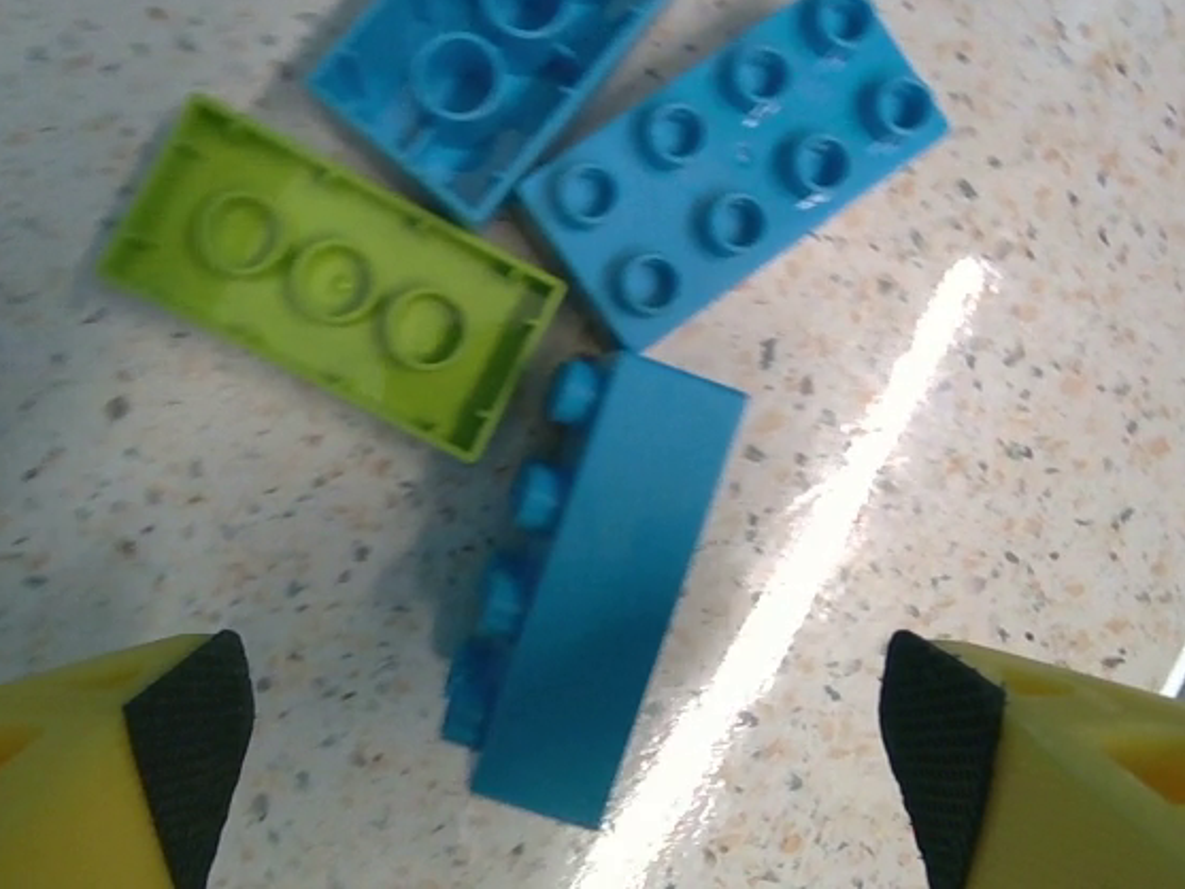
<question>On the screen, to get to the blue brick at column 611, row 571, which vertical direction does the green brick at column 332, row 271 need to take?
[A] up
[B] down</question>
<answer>[B]</answer>
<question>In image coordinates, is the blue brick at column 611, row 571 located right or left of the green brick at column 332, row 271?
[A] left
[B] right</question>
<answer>[B]</answer>
